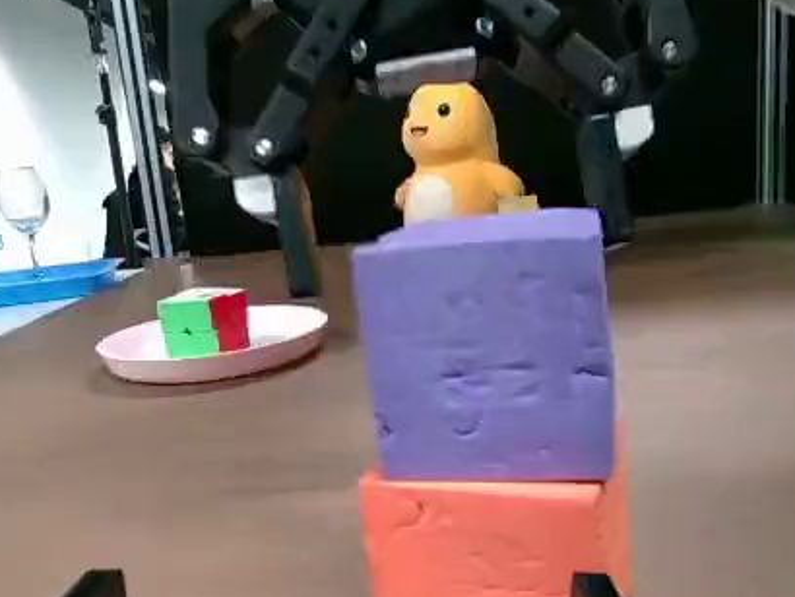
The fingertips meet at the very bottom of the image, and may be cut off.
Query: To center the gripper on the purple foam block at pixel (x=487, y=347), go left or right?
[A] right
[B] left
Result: [A] right
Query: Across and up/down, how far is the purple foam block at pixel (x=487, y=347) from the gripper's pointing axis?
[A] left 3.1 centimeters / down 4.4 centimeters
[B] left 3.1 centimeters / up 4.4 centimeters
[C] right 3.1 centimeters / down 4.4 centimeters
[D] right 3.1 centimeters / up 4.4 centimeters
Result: [D] right 3.1 centimeters / up 4.4 centimeters
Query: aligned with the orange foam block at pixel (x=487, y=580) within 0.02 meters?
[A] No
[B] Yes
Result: [A] No
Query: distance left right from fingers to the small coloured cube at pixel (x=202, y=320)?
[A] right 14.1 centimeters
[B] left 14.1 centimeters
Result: [B] left 14.1 centimeters
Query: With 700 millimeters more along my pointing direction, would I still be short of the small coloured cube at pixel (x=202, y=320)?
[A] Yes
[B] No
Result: [B] No
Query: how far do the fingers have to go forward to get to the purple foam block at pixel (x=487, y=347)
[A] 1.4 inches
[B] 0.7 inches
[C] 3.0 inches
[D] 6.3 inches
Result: [A] 1.4 inches
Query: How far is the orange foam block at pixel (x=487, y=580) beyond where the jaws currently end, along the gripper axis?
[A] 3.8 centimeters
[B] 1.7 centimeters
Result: [A] 3.8 centimeters
